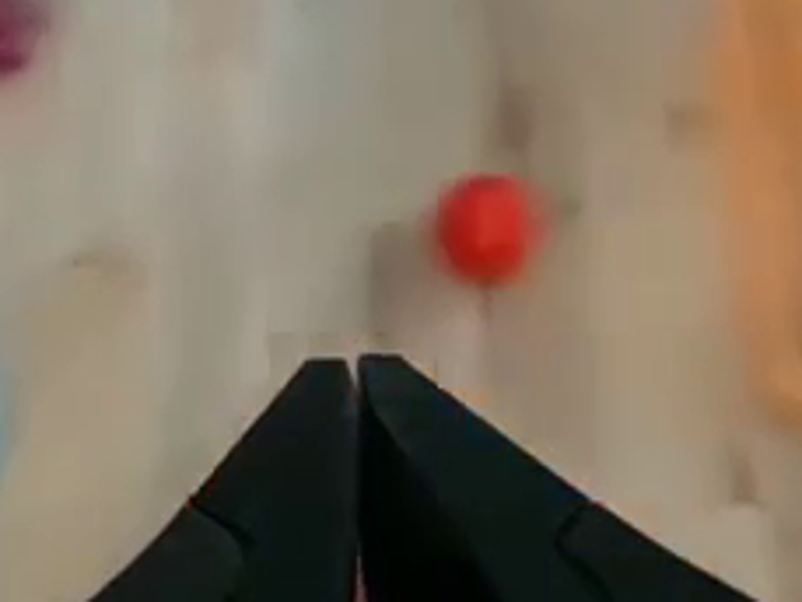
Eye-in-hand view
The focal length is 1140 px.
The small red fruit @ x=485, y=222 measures 3.5 centimeters across.
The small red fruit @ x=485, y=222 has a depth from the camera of 40.3 centimeters.
